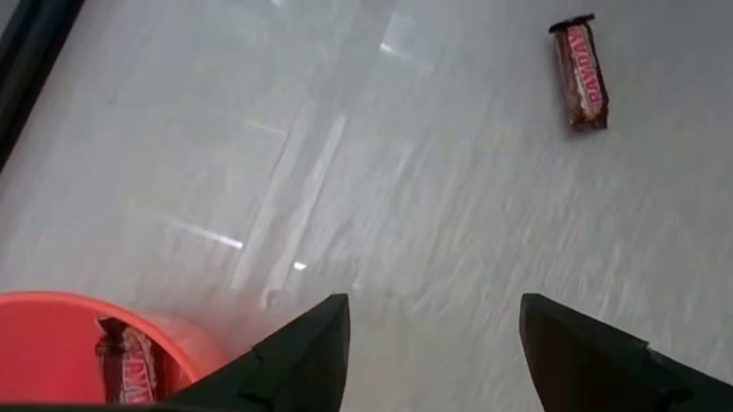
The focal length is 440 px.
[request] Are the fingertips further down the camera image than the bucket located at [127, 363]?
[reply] No.
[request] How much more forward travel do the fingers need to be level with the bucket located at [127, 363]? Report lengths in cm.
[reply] Around 12.2 cm to go.
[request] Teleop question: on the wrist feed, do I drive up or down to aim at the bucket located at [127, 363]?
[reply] Down, in the camera frame.
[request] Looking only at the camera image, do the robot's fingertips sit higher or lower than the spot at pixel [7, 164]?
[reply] The robot's fingertips are lower in the camera image.
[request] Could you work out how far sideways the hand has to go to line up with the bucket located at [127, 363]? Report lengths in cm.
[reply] 17.3 cm left.
